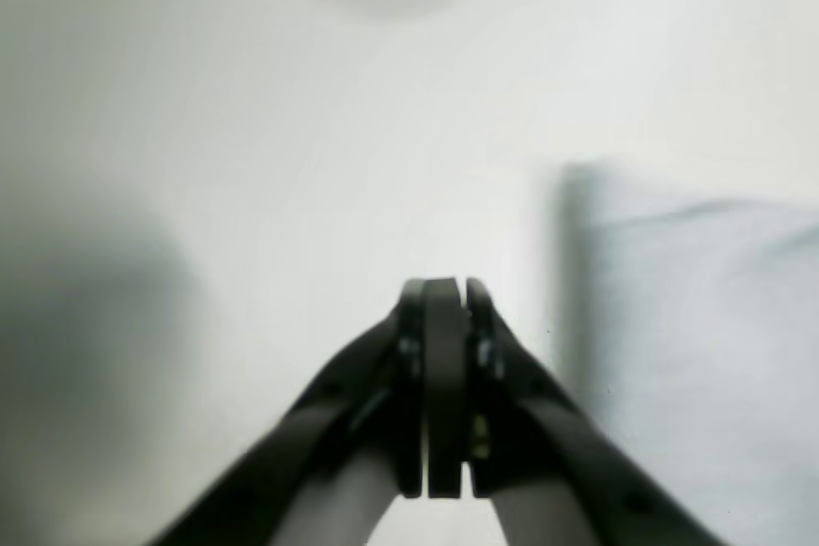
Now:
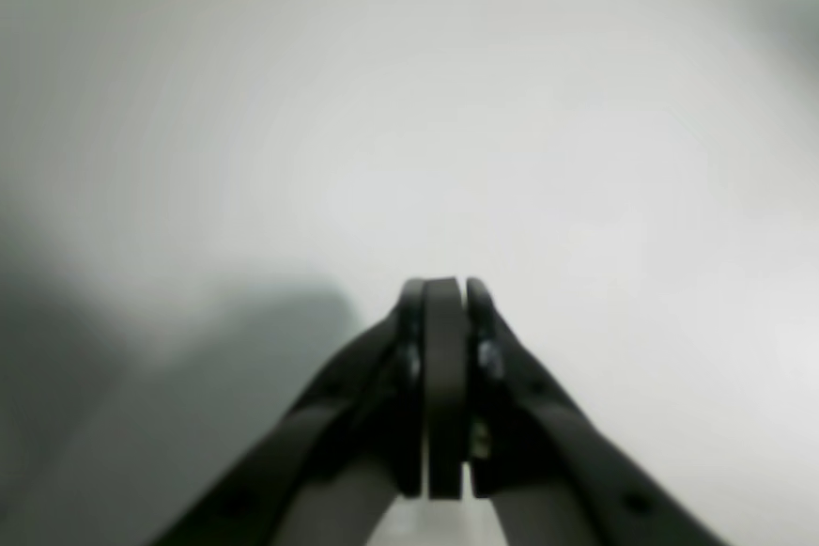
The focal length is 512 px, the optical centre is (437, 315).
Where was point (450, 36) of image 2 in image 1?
[350, 321]
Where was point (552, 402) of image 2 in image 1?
on the gripper
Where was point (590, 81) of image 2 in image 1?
hidden
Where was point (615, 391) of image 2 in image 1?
out of view
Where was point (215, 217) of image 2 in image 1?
[115, 402]
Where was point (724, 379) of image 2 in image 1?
out of view
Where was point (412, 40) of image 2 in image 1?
[322, 315]
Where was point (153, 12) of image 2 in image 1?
[113, 216]
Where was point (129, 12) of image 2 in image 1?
[90, 208]
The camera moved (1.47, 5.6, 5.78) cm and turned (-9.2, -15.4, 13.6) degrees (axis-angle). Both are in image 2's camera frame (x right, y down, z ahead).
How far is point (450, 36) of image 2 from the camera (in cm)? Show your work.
Same point in image 1: (350, 321)
Lens distortion: small
With the camera's turn undone = (350, 321) rotated by (9.2, 15.4, -13.6) degrees = (481, 243)
Disparity in y = 243 - 36 = 207 px
Pixels from centre = 243 - 315 = -72 px
Depth = (focal length * move down - pixels from centre * move ahead) / disparity = (512 * 5.6 - (-72) * 5.78) / 207 = (2867.2 - (-416.16)) / 207 = 3283.36 / 207 = 15.9 cm
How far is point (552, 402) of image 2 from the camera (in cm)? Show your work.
Same point in image 1: it moves with the camera, so can't triangulate
Depth by eye ~ 7.9 cm
